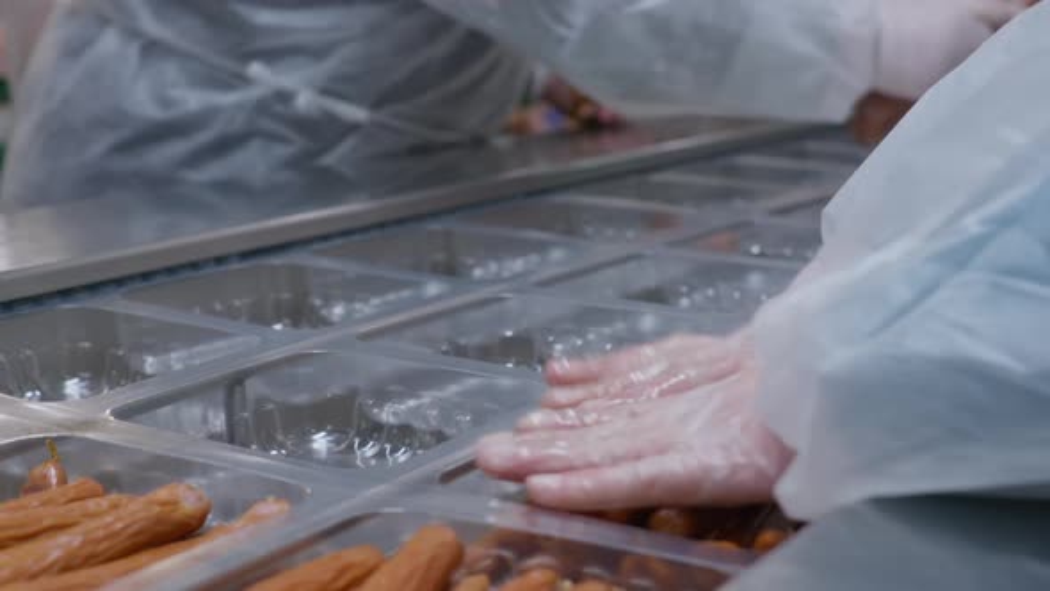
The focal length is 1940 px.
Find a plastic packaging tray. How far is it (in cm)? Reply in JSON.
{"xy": [337, 408], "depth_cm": 103.5}
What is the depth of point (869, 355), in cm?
73.8
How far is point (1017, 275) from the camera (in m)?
0.753
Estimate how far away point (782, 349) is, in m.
0.762
